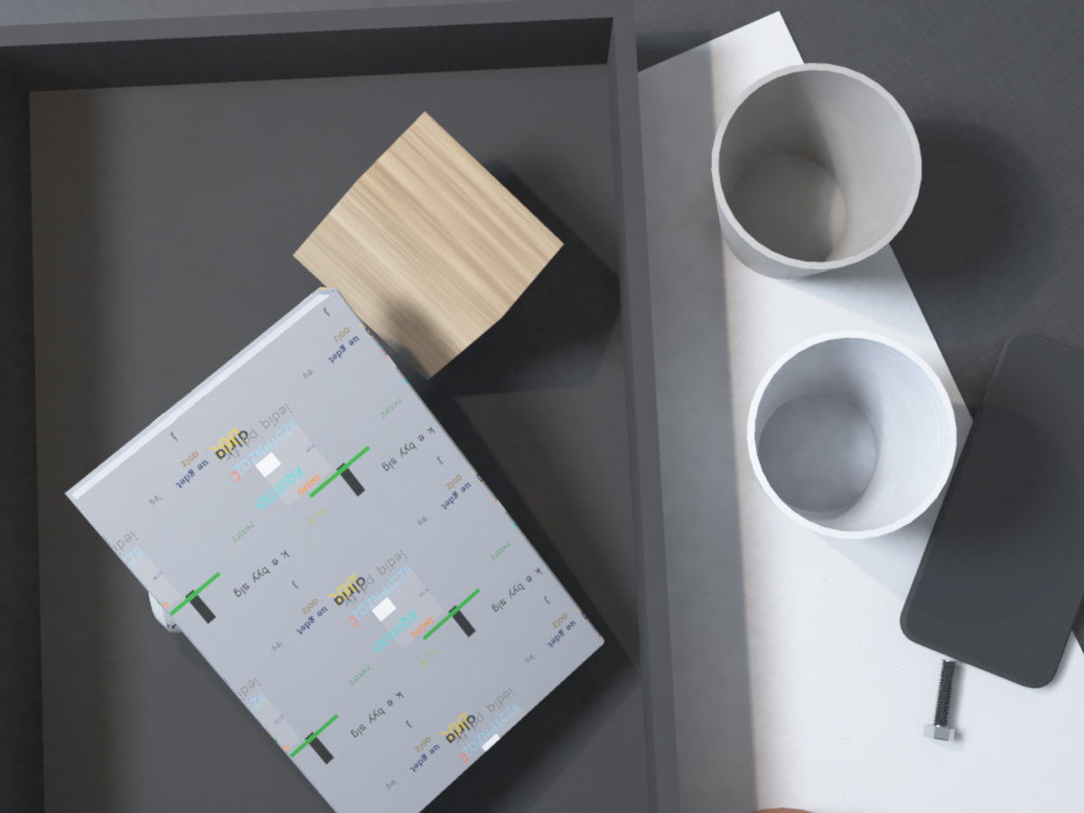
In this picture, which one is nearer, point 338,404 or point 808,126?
point 338,404

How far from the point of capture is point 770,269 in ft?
2.756

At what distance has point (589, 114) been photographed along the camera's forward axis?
891 millimetres

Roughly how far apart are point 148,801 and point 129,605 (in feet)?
0.300

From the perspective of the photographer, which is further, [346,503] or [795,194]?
[795,194]

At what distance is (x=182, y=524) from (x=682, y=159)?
0.309 meters

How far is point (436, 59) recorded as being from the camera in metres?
0.871

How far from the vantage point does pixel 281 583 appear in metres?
0.765

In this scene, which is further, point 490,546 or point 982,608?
point 982,608

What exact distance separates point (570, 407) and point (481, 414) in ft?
0.140

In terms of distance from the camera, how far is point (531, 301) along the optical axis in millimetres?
881

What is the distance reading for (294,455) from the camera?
76.3 centimetres

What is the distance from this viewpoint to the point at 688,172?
2.924 ft

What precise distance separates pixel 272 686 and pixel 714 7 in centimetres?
39.4

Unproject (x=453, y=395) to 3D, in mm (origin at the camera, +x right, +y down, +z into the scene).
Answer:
(-43, -5, 876)

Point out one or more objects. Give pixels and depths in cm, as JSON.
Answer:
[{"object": "bolt", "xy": [942, 705], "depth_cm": 85.6}, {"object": "cup", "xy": [851, 434], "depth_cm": 87.4}]

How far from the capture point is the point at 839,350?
801mm

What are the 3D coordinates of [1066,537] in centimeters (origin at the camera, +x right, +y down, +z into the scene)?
(24.7, 6.2, 86.5)
